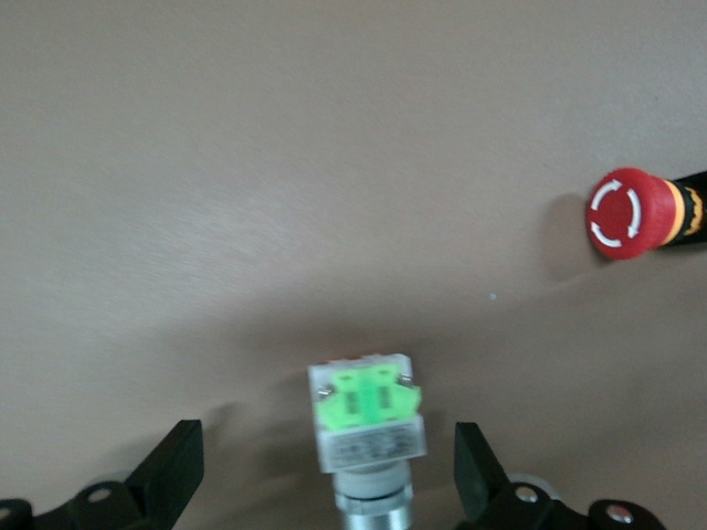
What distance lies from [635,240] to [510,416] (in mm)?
91

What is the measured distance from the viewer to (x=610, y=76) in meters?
0.205

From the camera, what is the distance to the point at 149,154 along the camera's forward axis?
0.567 ft

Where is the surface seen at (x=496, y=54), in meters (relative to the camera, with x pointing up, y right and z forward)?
(0.100, 0.065, 0.197)

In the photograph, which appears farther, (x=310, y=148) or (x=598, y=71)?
(x=598, y=71)

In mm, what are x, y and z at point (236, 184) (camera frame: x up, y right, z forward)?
(35, -50, 177)

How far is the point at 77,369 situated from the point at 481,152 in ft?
0.626

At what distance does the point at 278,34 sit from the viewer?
18.3 cm

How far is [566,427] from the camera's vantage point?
7.60 inches

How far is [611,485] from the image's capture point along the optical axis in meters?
0.195

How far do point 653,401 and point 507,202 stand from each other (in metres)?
0.117

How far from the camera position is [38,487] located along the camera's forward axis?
16.1cm

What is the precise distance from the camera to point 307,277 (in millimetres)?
180

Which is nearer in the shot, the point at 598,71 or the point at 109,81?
the point at 109,81

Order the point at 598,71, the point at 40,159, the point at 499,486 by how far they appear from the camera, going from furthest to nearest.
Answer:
the point at 598,71, the point at 40,159, the point at 499,486

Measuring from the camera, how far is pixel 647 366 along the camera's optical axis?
20.0 centimetres

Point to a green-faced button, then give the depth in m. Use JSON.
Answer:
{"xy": [367, 403], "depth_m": 0.160}

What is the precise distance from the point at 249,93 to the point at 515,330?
6.12 inches
